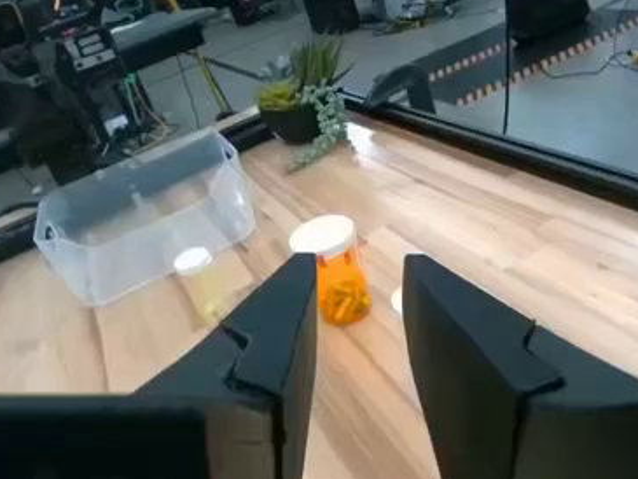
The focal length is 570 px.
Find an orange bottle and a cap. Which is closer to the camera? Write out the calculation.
Orange bottle: pixel (322, 236), depth ~ 38.9 cm
Cap: pixel (194, 259), depth ~ 46.1 cm
Comparison: 38.9 < 46.1
Closer: orange bottle
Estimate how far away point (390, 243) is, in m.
0.480
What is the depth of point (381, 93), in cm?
74.3
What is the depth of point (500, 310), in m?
0.079
